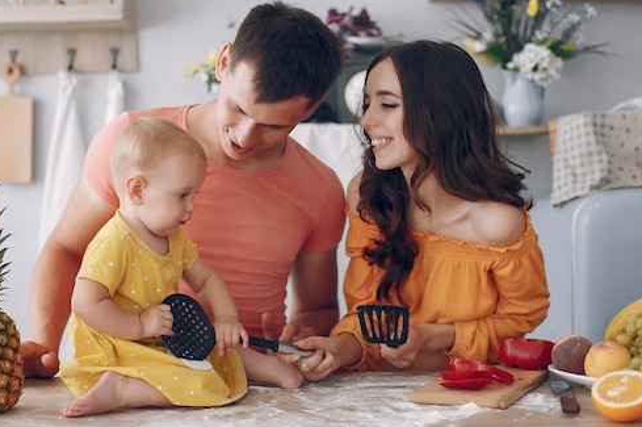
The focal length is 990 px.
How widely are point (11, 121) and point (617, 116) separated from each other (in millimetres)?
2128

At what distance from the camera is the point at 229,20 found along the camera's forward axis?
3674 mm

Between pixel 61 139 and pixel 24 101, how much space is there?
208 mm

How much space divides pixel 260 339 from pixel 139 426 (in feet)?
0.93

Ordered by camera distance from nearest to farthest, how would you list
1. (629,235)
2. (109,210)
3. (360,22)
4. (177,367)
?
(177,367)
(109,210)
(629,235)
(360,22)

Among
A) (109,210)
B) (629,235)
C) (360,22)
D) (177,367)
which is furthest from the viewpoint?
(360,22)

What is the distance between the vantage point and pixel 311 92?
1.79 m

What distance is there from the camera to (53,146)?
3.57 m

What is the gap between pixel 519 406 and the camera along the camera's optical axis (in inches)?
55.5

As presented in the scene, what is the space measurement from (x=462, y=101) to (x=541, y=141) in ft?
5.94

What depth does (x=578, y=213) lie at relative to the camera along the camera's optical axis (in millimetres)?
3033

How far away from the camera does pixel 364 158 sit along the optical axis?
2.13 m

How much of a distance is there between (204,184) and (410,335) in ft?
1.73

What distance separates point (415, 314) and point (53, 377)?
0.72 m

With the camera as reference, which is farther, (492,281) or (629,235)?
(629,235)

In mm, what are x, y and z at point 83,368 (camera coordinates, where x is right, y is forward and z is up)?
(-350, 1453, -228)

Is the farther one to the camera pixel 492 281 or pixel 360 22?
pixel 360 22

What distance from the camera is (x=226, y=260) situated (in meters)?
2.01

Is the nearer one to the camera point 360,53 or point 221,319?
point 221,319

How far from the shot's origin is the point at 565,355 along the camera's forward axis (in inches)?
62.3

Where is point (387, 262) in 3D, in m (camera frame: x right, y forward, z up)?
(0.13, 1.96, -0.10)

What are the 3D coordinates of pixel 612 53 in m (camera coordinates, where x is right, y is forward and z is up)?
(1.10, 3.77, 0.60)

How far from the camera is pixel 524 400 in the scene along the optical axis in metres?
1.45
